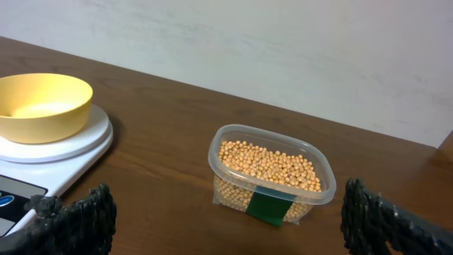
(1) How much space is there between your fingertips and the bowl at 44,98 (mm)?
Solution: Around 353 millimetres.
(2) How far should I advance the hand so its fingertips are level with the scale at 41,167 (mm)?
Solution: Around 151 millimetres.
(3) State the lateral offset of the scale with respect to the gripper tips. Give it in mm.
Solution: 218 millimetres to the left.
